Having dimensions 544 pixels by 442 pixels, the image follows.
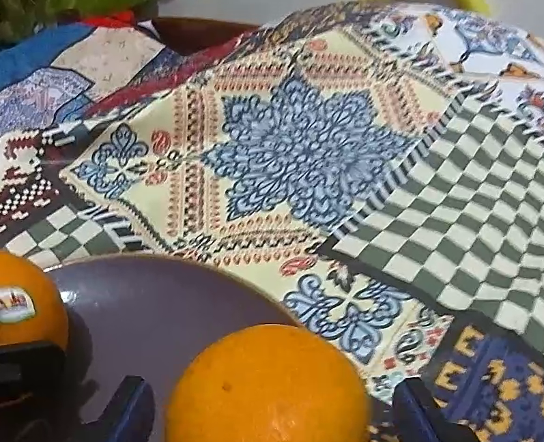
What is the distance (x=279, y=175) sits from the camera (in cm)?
25.7

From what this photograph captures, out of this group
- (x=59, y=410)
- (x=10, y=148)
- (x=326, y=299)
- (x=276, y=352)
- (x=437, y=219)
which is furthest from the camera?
(x=10, y=148)

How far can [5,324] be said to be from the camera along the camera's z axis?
12.3 cm

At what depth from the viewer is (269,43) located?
0.404m

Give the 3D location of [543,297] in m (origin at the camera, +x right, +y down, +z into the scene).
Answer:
(0.130, 0.032, 0.170)

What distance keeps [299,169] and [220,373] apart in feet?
0.545

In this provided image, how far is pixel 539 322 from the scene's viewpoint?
0.521 ft

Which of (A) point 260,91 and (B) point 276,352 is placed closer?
(B) point 276,352

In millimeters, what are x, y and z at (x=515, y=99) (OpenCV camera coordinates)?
(192, -103, 289)

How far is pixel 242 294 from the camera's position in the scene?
178mm

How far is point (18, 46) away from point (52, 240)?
0.808m

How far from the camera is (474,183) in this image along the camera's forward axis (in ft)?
0.809

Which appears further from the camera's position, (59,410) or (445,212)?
(445,212)

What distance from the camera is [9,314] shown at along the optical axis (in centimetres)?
12.5

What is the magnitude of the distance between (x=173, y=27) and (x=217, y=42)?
0.117 meters

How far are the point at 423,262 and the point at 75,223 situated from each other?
0.606 ft

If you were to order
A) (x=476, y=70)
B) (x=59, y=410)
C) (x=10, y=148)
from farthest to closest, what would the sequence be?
(x=476, y=70) → (x=10, y=148) → (x=59, y=410)

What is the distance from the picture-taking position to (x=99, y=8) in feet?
4.014

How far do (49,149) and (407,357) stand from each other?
9.65 inches

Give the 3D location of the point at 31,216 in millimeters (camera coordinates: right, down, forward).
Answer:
(-139, -7, 218)

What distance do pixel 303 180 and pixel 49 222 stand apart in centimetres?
15.0

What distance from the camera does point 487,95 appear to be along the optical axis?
291mm

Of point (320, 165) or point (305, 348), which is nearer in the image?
point (305, 348)
